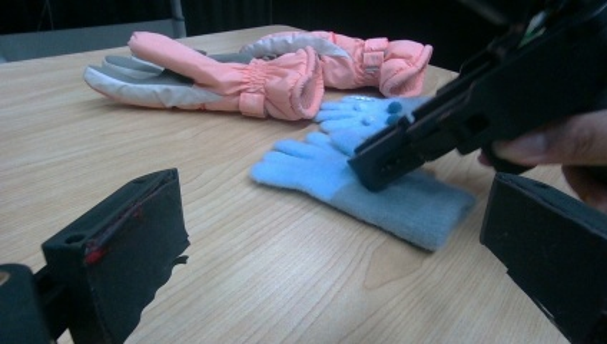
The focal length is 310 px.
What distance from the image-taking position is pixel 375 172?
0.586ft

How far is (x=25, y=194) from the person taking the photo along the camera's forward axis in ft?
0.608

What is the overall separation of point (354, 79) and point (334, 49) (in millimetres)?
36

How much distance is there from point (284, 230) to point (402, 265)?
0.065 metres

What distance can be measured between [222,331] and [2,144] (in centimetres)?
23.2

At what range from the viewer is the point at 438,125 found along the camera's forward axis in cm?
14.2

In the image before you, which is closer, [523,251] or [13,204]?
[523,251]

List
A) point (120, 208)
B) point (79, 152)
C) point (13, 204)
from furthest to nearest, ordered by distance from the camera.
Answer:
1. point (79, 152)
2. point (13, 204)
3. point (120, 208)

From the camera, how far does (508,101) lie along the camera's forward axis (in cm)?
12.3

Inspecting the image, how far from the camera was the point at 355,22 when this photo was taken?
1.928 feet

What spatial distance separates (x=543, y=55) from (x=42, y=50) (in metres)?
1.824

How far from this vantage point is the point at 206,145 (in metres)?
0.241

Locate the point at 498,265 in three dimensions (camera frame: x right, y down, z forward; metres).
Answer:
(0.102, 0.049, 0.161)

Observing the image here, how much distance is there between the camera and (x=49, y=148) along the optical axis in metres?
0.227

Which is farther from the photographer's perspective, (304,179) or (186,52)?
(186,52)

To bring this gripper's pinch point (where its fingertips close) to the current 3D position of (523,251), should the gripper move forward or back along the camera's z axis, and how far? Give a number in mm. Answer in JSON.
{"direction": "back", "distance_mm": 36}

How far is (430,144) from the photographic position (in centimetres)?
14.8

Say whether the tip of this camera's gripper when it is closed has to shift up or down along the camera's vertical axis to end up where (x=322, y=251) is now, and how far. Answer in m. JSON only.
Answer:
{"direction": "down", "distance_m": 0.034}

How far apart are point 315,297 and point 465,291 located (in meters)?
0.072

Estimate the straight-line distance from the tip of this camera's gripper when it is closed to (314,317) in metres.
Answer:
0.059

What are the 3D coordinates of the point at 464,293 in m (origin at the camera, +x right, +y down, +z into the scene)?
(0.077, 0.057, 0.147)

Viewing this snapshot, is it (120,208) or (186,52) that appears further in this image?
(186,52)

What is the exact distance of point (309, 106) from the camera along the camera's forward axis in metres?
0.273

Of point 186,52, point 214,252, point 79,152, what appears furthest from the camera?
point 186,52

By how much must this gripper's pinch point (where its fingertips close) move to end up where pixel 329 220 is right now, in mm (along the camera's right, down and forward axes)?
(6, 20, 69)

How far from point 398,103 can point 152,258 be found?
0.834 ft

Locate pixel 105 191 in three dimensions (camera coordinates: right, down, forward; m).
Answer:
(-0.123, 0.012, 0.192)
